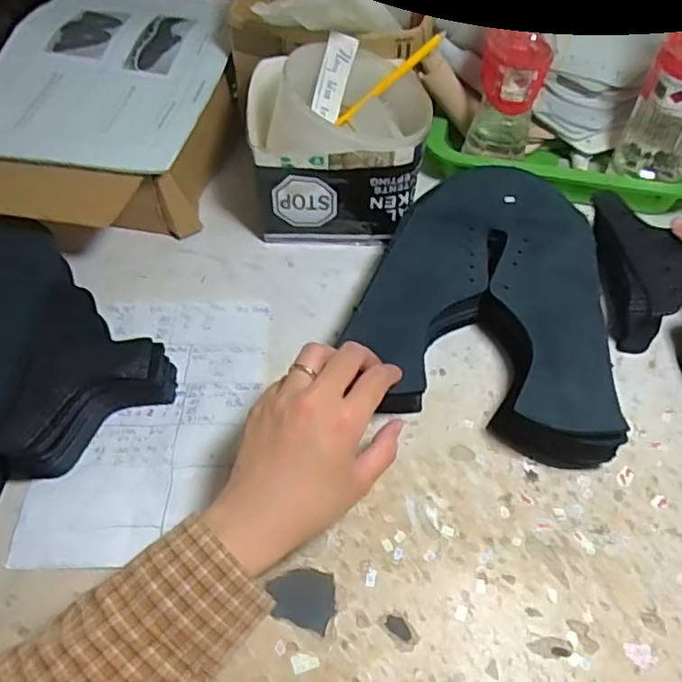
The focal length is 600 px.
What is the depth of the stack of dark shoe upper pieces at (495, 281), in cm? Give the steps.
Opposite edges: (526, 171), (526, 457)
Actual span parallel to the image plane ≈ 22.3 cm
Span in the image = 457 - 171 = 286 px
Distance = focal length * actual span / span in the image = 600 * 22.3 / 286 = 46.8 cm
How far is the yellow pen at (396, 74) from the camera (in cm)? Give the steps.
Opposite edges: (335, 125), (444, 35)
Actual span parallel to the image plane ≈ 12.2 cm
Span in the image = sqrt((444 - 335)^2 + (125 - 35)^2) = 141 px
Distance = focal length * actual span / span in the image = 600 * 12.2 / 141 = 51.9 cm
